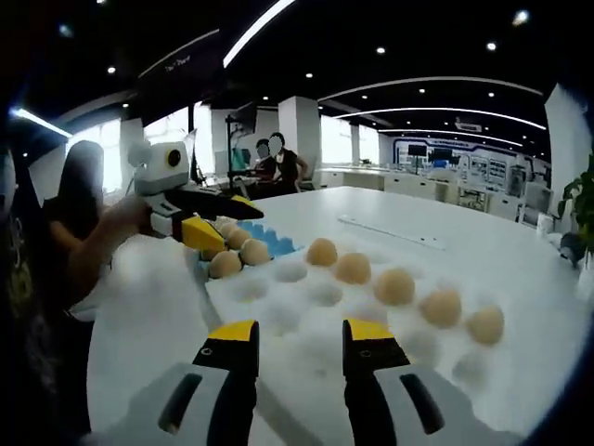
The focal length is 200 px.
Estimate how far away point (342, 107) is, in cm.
489.7
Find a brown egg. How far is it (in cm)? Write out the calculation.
Location: (322, 255)
Opposite edges: (308, 250), (337, 254)
Size in the image = sqrt((337 - 308)**2 + (254 - 250)**2) = 29 px
Real size ~ 3.7 cm
Distance = focal length * real size / size in the image = 200 * 3.7 / 29 = 25.5 cm
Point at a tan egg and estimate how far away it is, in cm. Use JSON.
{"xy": [354, 268], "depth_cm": 20.1}
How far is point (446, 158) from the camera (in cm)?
398.5
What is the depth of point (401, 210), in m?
0.621
